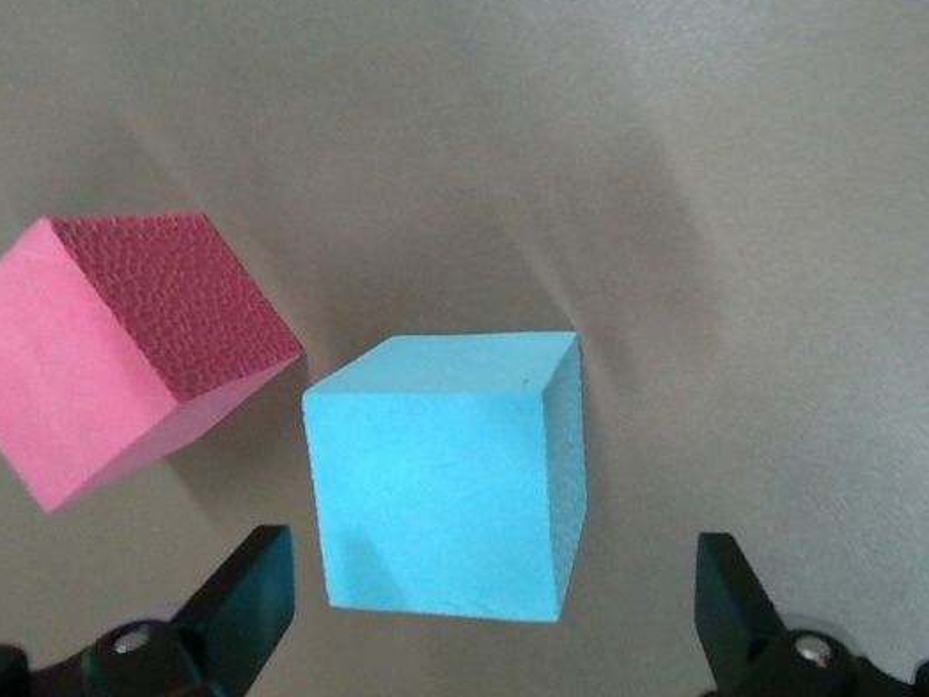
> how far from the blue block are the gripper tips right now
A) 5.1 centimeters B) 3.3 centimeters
B
